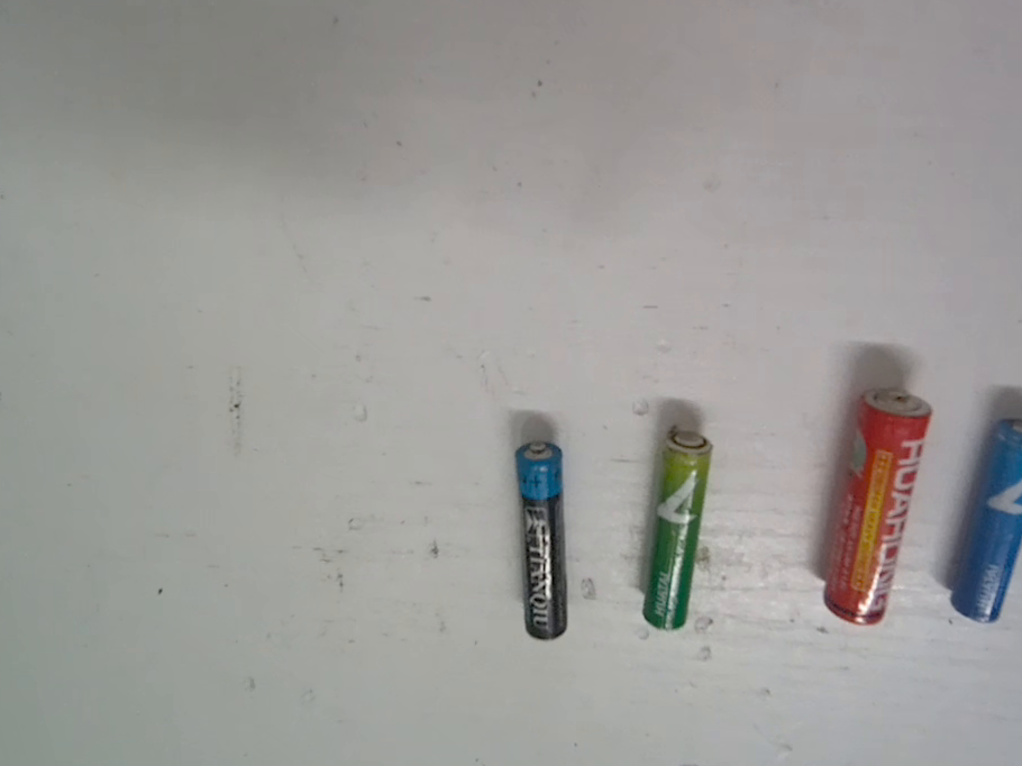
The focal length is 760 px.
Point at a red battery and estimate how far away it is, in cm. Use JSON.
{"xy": [894, 412], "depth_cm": 15.0}
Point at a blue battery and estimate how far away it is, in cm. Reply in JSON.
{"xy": [1021, 440], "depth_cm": 15.6}
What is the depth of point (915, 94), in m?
0.14
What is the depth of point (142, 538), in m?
0.17
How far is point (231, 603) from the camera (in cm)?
18.1
